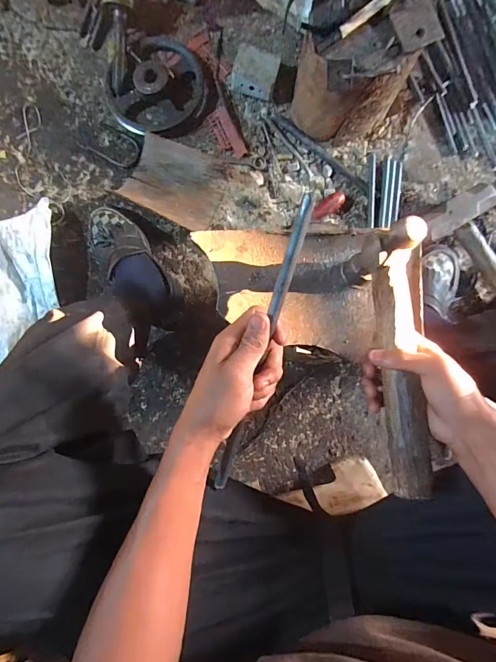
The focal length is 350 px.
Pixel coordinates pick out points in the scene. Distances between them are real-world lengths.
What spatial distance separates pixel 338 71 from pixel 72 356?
56.3 centimetres

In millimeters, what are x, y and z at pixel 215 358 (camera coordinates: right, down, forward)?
(-28, 24, 304)

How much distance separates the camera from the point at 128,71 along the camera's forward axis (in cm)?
67.8

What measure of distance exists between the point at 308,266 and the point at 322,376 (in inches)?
11.26

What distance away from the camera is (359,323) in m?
0.448

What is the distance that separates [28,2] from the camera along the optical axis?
0.702m

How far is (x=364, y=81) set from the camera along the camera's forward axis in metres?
0.542

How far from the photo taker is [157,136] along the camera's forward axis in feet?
2.221

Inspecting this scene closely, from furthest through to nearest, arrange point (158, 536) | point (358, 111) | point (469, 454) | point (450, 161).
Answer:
1. point (450, 161)
2. point (358, 111)
3. point (469, 454)
4. point (158, 536)

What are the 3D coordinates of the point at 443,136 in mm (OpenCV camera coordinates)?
(393, -390, 697)

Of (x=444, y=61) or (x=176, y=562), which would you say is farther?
(x=444, y=61)

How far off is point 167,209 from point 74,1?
1.493ft

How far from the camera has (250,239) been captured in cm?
46.7

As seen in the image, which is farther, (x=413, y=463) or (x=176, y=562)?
(x=413, y=463)

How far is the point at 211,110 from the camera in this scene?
70.4 cm

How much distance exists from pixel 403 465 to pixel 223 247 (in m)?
0.333

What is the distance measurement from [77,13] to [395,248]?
32.53 inches

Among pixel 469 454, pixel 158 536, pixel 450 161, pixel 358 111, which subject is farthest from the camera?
pixel 450 161

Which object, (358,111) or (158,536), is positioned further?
(358,111)

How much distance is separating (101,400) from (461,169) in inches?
31.03

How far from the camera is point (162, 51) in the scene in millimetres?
711

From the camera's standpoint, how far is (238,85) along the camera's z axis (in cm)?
68.3

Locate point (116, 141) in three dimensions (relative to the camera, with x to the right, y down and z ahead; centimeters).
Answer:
(-26.8, -38.5, 70.5)
